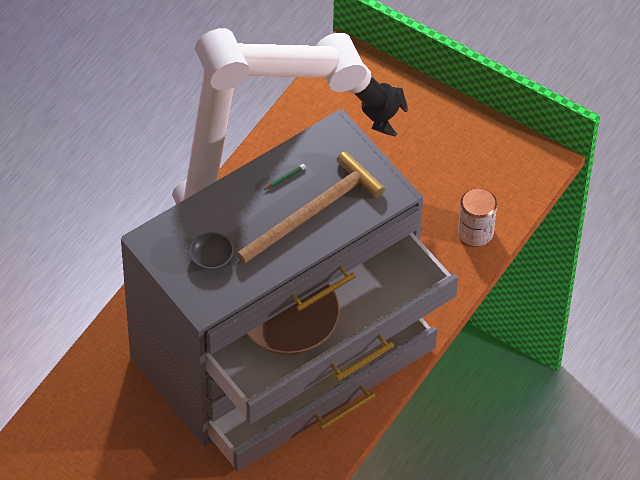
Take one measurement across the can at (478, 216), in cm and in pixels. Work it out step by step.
True span ≈ 7.1 cm
Opposite edges: (459, 215), (494, 218)
Apparent span = √((494 − 459)² + (218 − 215)²) = 35 px
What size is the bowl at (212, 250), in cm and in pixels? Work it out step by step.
True span ≈ 8.0 cm
Opposite edges: (190, 250), (233, 250)
Apparent span = 233 − 190 = 43 px
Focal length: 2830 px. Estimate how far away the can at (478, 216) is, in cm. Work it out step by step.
Depth = focal length × true span ÷ apparent span = 2830 × 7.1 ÷ 35 = 574.1 cm
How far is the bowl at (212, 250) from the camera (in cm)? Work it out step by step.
Depth = focal length × true span ÷ apparent span = 2830 × 8.0 ÷ 43 = 526.5 cm
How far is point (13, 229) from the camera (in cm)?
685.4
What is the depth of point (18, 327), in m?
6.70
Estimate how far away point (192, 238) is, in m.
5.31
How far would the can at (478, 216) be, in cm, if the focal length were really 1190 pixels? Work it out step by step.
Depth = focal length × true span ÷ apparent span = 1190 × 7.1 ÷ 35 = 241.4 cm
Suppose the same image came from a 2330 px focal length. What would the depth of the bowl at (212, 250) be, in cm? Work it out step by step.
Depth = focal length × true span ÷ apparent span = 2330 × 8.0 ÷ 43 = 433.5 cm
